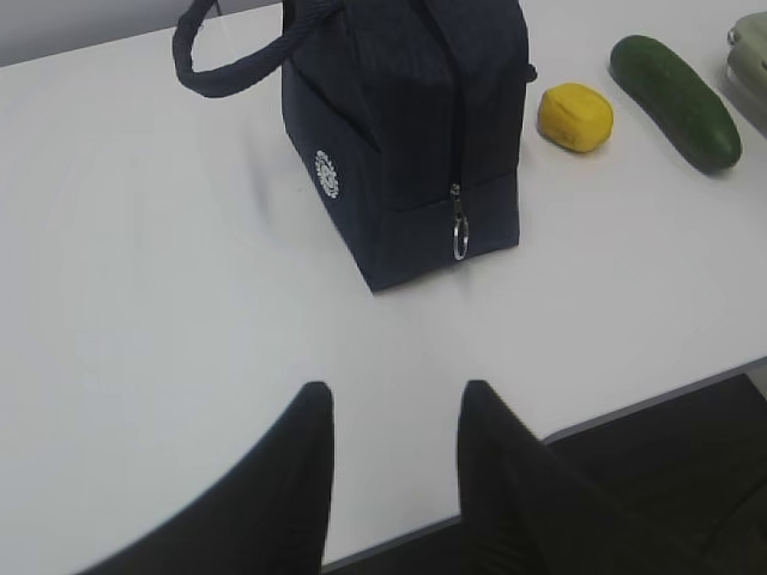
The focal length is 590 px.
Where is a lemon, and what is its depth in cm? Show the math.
Pixel: (575, 116)
Endpoints: (541, 100), (610, 135)
Size in the image = √((610 - 541)² + (135 - 100)²) = 77 px
Real size ≈ 6.9 cm
Depth = focal length · real size / size in the image = 590 · 6.9 / 77 = 52.9 cm
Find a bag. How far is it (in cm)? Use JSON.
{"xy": [408, 133], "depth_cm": 35.2}
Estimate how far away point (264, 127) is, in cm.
57.6
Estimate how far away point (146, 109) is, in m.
0.606
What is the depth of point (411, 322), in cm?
43.7
